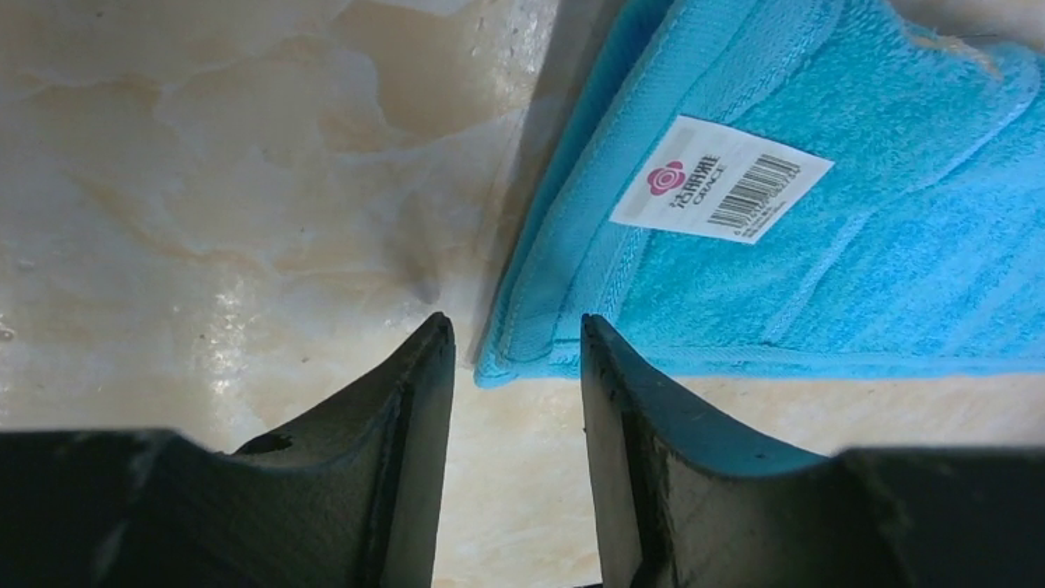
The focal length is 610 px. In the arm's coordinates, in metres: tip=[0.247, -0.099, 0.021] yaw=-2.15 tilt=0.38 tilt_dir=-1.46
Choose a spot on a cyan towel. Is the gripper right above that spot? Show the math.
Cyan towel: at (919, 273)
Spot straight below the gripper: (509, 315)
Gap right in the image ≈ 0.147 m
Gap up in the image ≈ -0.023 m (measured in the arm's xy plane; from this camera angle, the point appears above the landing spot)
Image right, in the arm's axes = (cos(yaw), sin(yaw)) = (cos(-2.15), sin(-2.15)) = (-0.547, -0.837)
Image up, in the arm's axes = (-sin(yaw), cos(yaw)) = (0.837, -0.547)
Move = gap right × image right + gap up × image up = 0.147 × (-0.547, -0.837) + (-0.023) × (0.837, -0.547) = (-0.100, -0.110) m
Target = tip + move = (0.247, -0.099) + (-0.100, -0.110) = (0.147, -0.209) m
Distance to move = √((-0.100)² + (-0.110)²) = 0.149 m
Lined up (within 0.02 m)? 0.149 ≥ 0.02, so no
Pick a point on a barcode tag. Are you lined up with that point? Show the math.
Barcode tag: at (722, 181)
Spot straight below the gripper: (509, 315)
Gap right in the image ≈ 0.050 m
Gap up in the image ≈ 0.034 m
Image right, in the arm's axes = (cos(yaw), sin(yaw)) = (cos(-2.15), sin(-2.15)) = (-0.547, -0.837)
Image up, in the arm's axes = (-sin(yaw), cos(yaw)) = (0.837, -0.547)
Move = gap right × image right + gap up × image up = 0.050 × (-0.547, -0.837) + 0.034 × (0.837, -0.547) = (0.001, -0.060) m
Target = tip + move = (0.247, -0.099) + (0.001, -0.060) = (0.248, -0.159) m
Distance to move = √(0.001² + (-0.060)²) = 0.060 m
Lined up (within 0.02 m)? 0.060 ≥ 0.02, so no
